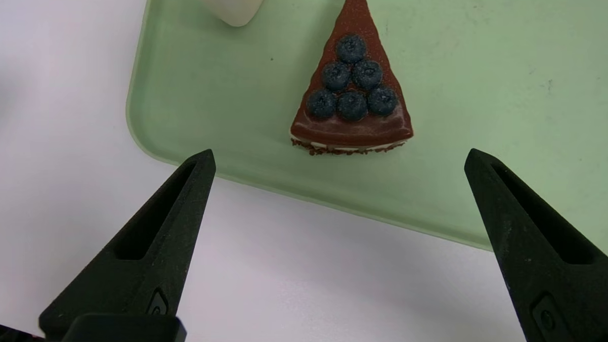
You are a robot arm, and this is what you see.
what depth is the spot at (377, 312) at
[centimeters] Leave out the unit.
23.3
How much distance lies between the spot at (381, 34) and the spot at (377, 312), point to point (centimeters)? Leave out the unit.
19.3
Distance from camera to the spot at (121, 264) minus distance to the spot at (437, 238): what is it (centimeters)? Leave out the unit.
-15.3
